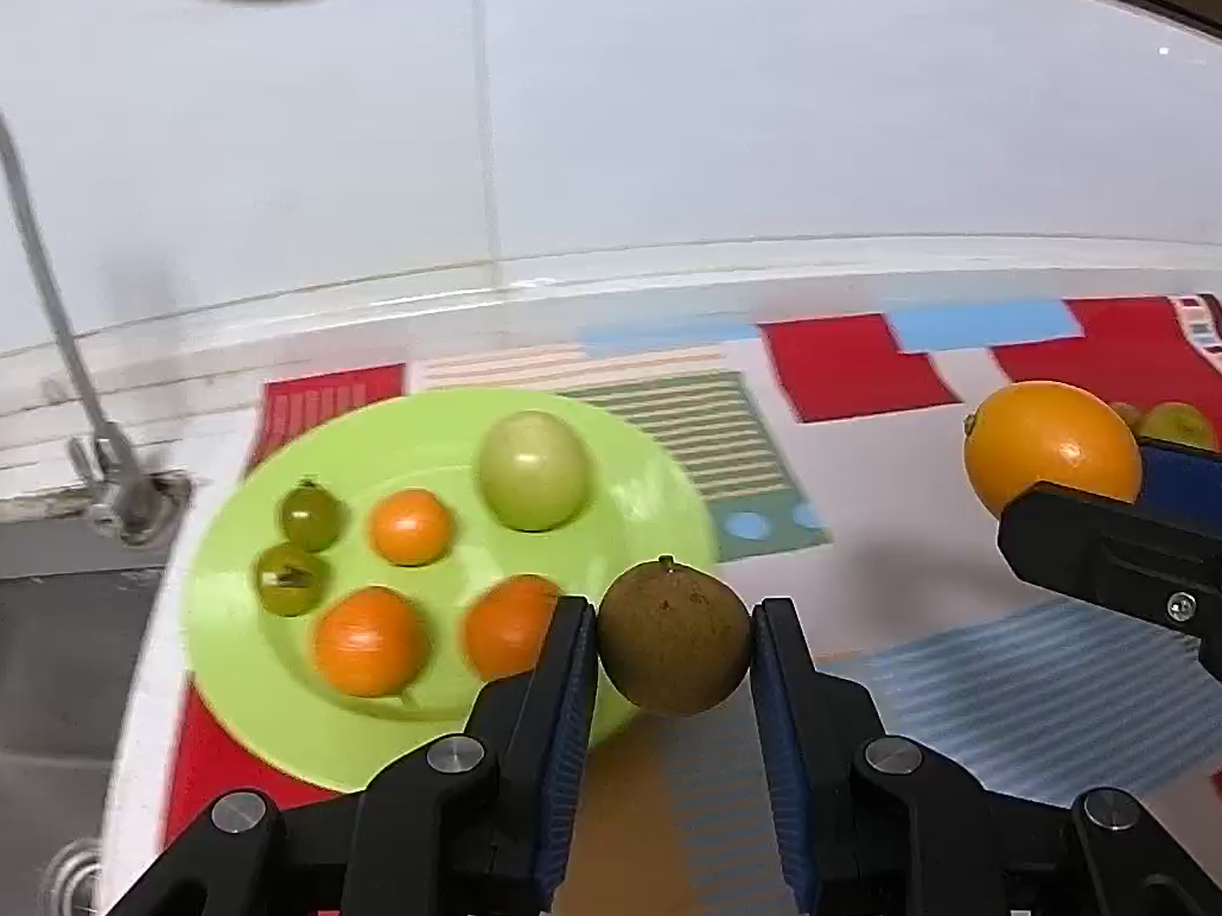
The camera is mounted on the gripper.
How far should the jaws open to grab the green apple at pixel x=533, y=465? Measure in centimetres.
4.7 cm
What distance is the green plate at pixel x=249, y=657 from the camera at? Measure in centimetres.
23.4 cm
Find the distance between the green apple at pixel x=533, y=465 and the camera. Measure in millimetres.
293 mm
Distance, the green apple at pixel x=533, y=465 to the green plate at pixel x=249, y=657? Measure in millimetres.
139 mm
